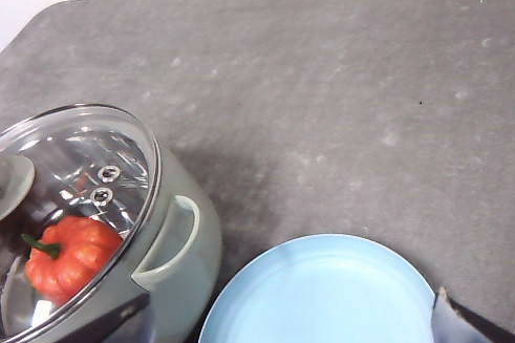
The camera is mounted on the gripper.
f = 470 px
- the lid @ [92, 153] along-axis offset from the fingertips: 32cm
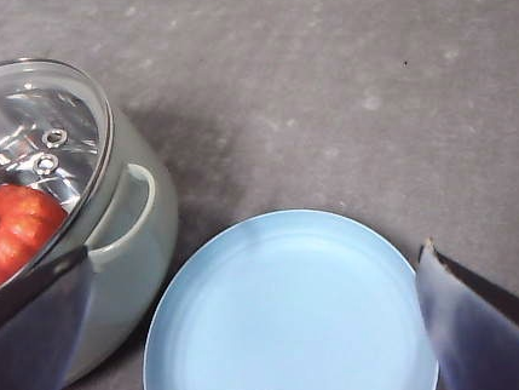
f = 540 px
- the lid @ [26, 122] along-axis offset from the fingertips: 33cm
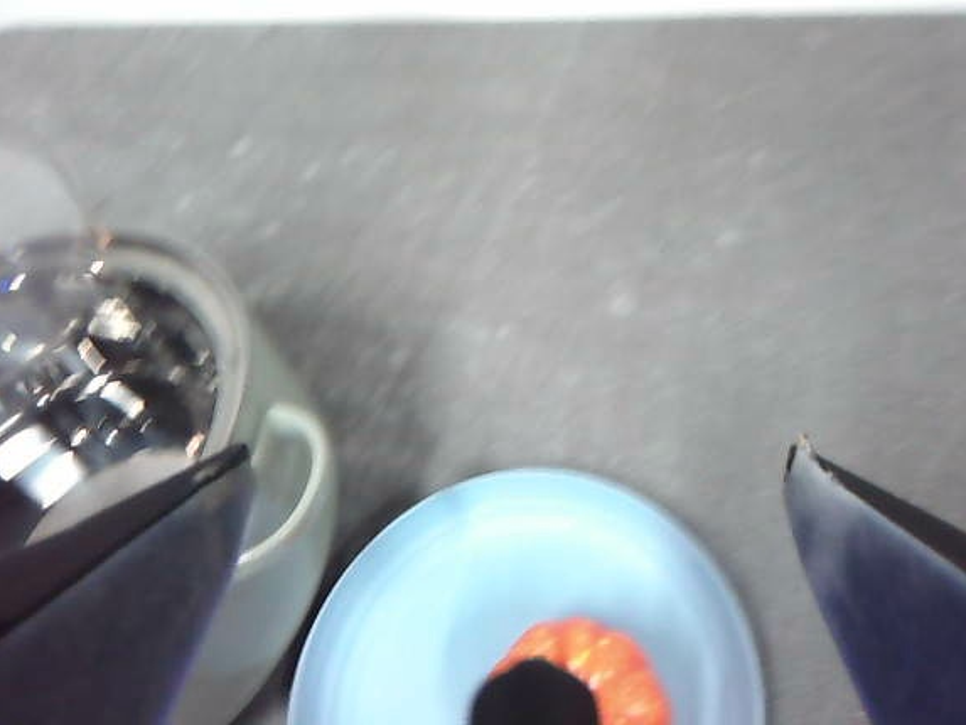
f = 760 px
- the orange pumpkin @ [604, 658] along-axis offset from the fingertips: 11cm
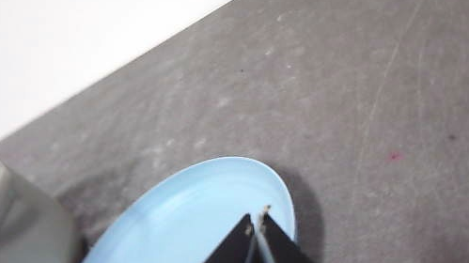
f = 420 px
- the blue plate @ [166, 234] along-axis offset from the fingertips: 18cm
